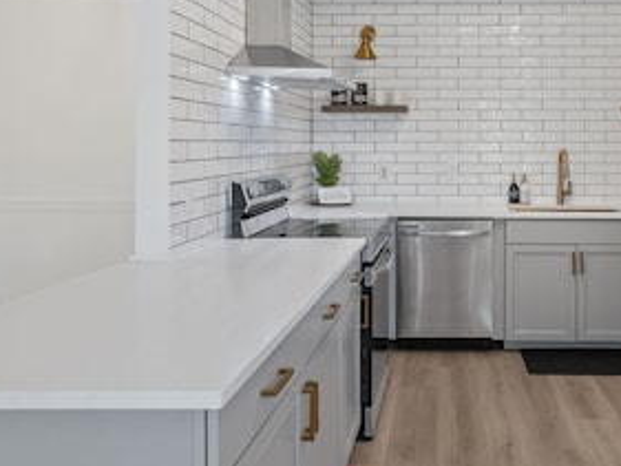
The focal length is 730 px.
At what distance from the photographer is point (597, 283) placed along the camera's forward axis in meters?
4.52

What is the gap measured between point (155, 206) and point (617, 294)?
10.1 feet

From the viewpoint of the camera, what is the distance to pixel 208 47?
121 inches

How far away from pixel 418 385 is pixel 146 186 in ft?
6.87

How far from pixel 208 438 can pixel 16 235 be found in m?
4.95

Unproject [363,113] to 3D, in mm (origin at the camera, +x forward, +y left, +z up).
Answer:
(5259, -388, 865)

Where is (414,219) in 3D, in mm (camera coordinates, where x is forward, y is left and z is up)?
(4668, -669, 87)

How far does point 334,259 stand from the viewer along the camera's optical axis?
2689 millimetres

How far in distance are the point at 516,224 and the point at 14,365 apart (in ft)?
11.8

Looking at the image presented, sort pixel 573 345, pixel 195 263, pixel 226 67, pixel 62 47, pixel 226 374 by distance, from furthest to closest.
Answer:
1. pixel 62 47
2. pixel 573 345
3. pixel 226 67
4. pixel 195 263
5. pixel 226 374

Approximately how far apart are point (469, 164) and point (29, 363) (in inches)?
162

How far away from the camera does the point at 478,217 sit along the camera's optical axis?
460 cm

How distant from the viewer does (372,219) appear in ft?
13.9

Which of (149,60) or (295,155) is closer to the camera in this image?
(149,60)

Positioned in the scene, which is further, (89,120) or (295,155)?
(89,120)

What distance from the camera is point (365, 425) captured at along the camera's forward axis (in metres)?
3.41

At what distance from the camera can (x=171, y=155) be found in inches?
108

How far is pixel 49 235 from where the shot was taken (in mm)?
5906

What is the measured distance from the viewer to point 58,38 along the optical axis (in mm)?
5719

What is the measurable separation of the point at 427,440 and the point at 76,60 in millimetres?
3940

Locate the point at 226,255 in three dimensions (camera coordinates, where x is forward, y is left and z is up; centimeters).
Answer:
(285, 30, -7)

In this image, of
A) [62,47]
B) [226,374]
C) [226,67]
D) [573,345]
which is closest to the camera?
[226,374]

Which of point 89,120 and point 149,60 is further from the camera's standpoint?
point 89,120
